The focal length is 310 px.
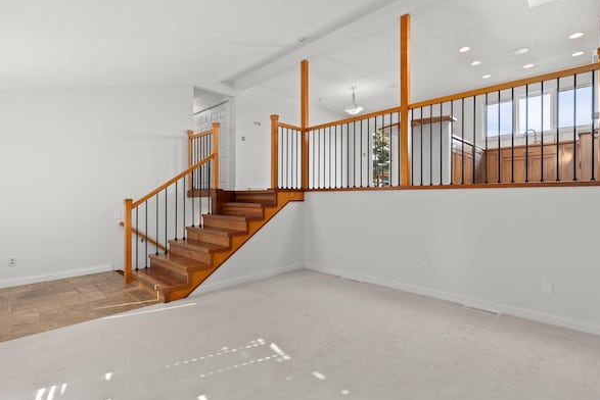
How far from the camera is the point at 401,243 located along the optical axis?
12.1ft

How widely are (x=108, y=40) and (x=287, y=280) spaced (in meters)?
3.40

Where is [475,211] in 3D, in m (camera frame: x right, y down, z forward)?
(1.75, 0.12, 3.12)

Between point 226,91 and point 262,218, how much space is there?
10.6ft

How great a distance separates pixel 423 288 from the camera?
350 cm

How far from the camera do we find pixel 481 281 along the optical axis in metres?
3.06

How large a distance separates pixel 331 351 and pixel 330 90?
5881mm

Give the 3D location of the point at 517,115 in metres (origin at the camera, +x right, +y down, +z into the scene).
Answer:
(4.95, -1.92, 7.11)

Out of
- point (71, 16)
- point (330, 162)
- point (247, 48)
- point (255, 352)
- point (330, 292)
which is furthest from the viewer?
point (330, 162)

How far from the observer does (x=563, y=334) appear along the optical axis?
247 centimetres

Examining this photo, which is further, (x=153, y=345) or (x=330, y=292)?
(x=330, y=292)

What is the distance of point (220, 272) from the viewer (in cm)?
386

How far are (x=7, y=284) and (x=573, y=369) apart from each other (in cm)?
577

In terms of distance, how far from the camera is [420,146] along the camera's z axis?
4274mm

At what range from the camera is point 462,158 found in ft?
14.9

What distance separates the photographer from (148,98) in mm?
5178

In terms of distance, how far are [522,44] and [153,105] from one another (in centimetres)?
588

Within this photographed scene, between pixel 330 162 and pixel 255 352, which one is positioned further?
pixel 330 162

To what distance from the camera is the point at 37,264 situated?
13.8ft

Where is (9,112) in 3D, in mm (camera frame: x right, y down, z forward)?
(-3646, -1099, 3984)

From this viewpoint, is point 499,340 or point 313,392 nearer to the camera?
point 313,392

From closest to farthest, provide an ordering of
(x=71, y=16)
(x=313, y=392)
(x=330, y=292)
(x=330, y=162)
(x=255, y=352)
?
(x=313, y=392), (x=255, y=352), (x=71, y=16), (x=330, y=292), (x=330, y=162)

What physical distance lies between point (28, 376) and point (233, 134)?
5.02m
